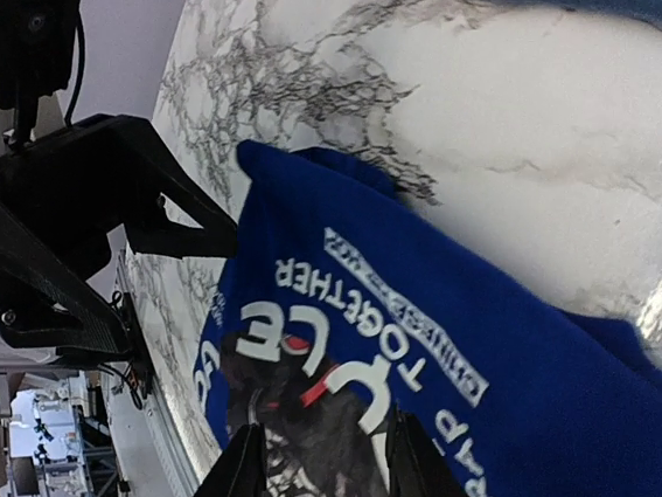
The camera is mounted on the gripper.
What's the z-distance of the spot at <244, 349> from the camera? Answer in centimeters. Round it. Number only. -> 20
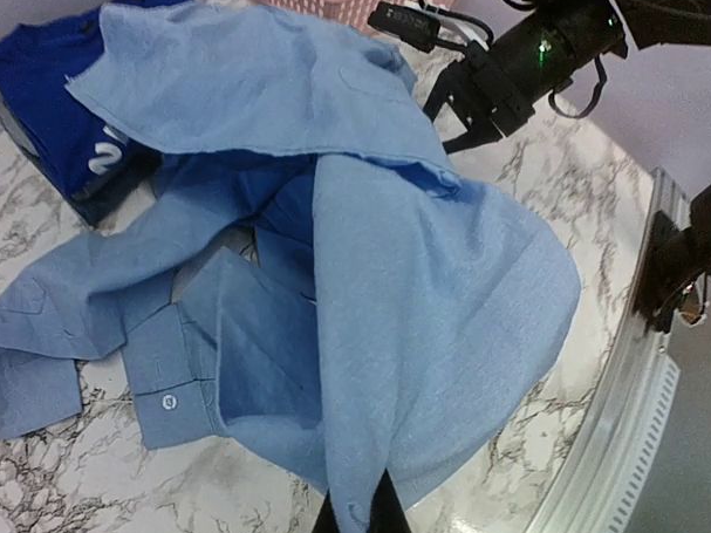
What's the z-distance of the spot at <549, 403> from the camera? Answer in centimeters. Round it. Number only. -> 33
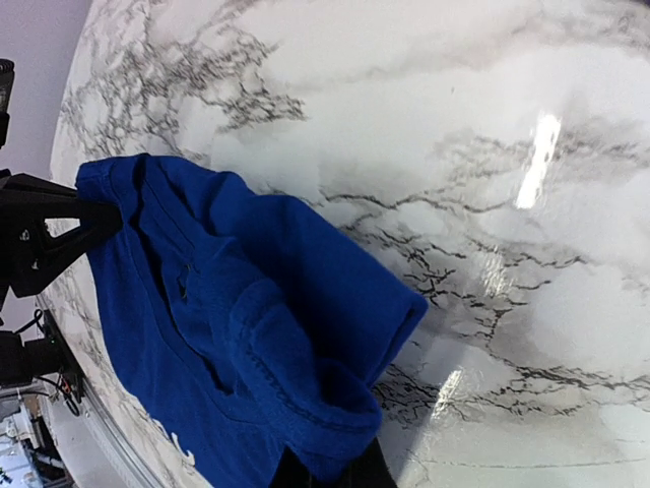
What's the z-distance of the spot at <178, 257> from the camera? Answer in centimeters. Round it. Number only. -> 17
